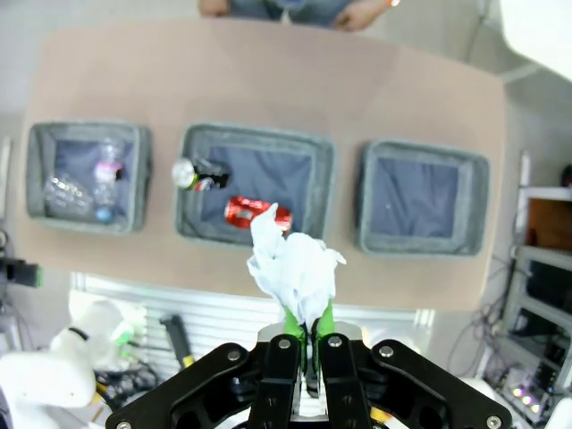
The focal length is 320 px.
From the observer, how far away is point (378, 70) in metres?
0.645

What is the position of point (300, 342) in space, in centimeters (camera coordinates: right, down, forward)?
(0.6, 4.1, 10.6)

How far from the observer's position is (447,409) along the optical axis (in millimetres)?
73

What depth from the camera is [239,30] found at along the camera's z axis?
0.623 m

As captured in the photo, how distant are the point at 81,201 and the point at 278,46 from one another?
0.550 m

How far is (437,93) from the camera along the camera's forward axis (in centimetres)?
65.5

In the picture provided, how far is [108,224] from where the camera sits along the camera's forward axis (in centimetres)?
64.1

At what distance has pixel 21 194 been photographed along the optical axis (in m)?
0.635

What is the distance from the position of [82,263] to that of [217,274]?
12.95 inches

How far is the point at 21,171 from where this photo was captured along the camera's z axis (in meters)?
0.629

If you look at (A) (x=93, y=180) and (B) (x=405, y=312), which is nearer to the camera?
(A) (x=93, y=180)

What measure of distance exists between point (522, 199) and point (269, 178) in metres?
1.702

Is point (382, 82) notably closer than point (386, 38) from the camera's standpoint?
Yes

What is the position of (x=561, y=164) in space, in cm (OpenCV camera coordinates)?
(185.5, -37.5, 159.1)

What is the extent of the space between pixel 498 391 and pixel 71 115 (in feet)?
9.004

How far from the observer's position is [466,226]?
26.55 inches

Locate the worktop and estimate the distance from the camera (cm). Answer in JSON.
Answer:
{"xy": [268, 79], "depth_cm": 63.9}
